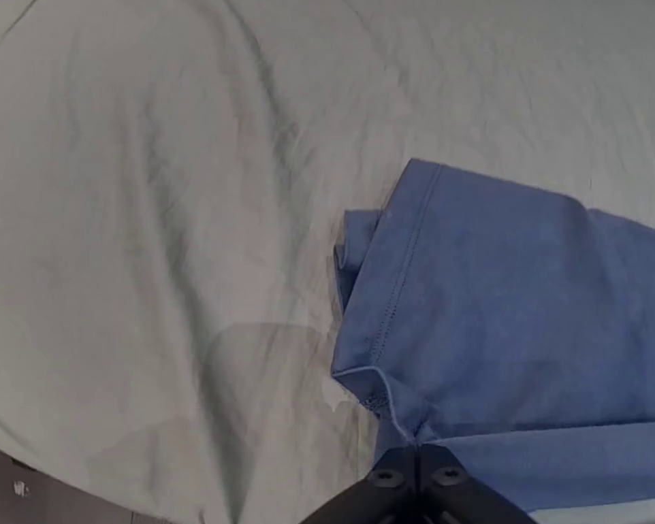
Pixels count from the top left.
Which is the closer of the two, point (629, 79) or point (503, 382)?
Answer:
Point (503, 382)
What's the distance to point (194, 244) from the camera position? Report lengths in centimetres.
Answer:
22.3 centimetres
Is point (327, 368) more than 10 centimetres from where the picture was taken?
Answer:
Yes
Taking depth into account, what's the distance between point (156, 45) and point (579, 68)? Report lengths in centimetres.
Answer:
41.2 centimetres
What's the depth of point (579, 68) in this frame? Report lengths in centimetres.
Answer:
31.1 centimetres
How far into the scene is point (144, 244), counting from the camera? Report lengths in centimetres.
Answer:
22.3 centimetres
